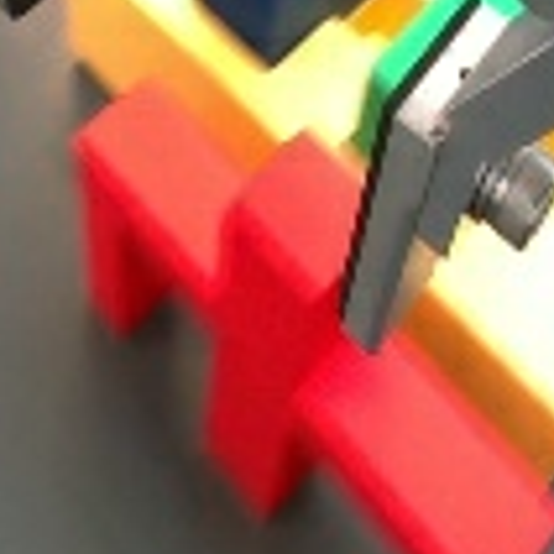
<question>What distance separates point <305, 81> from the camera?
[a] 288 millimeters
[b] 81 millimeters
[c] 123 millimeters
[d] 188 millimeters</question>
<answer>[a] 288 millimeters</answer>
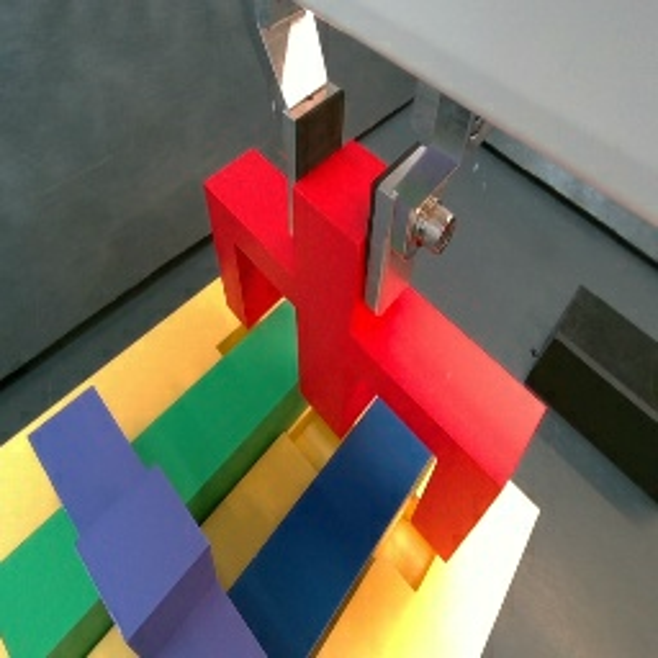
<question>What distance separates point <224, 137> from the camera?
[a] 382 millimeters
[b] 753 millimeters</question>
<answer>[a] 382 millimeters</answer>
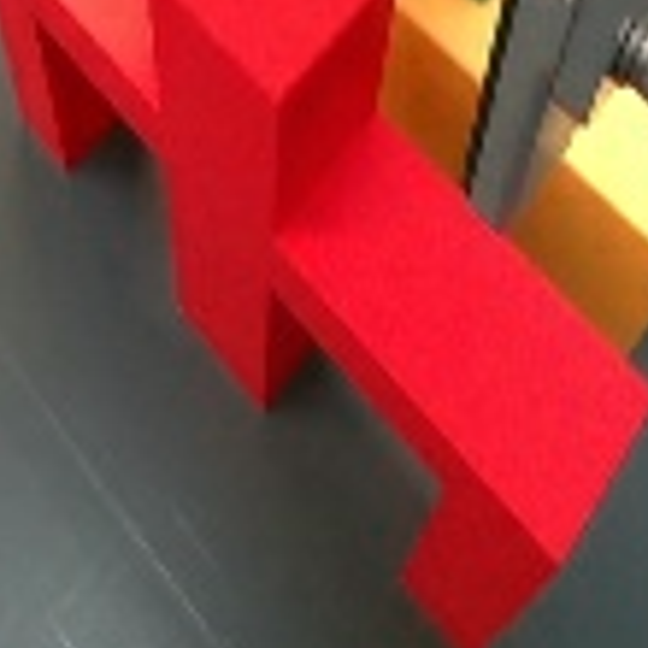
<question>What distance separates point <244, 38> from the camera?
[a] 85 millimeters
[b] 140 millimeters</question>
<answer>[b] 140 millimeters</answer>
